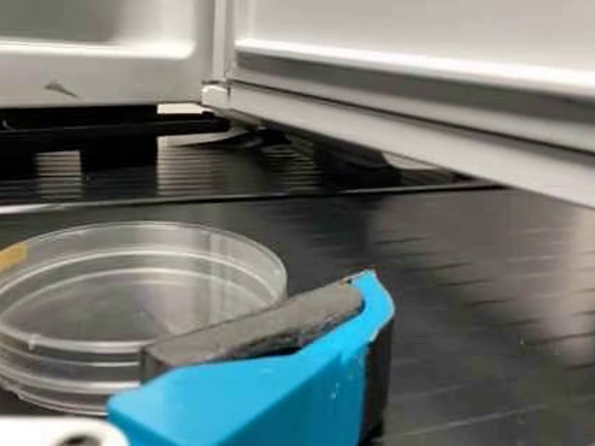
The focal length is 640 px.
The range from the camera to the surface at (92, 306) is 21.1 centimetres.
When the dish at (122, 296) and the surface at (80, 87) are compared by distance to the camera, the closer is the dish at (122, 296).
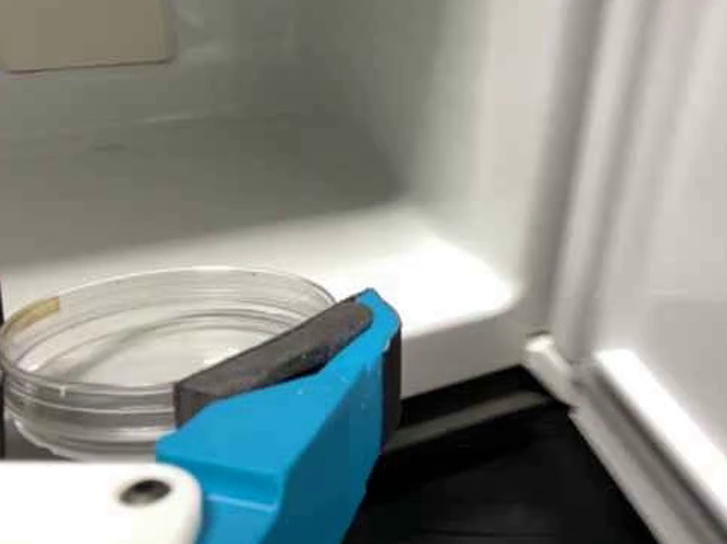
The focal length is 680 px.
The range from the camera to the incubator at (345, 241) is 36.7 centimetres.
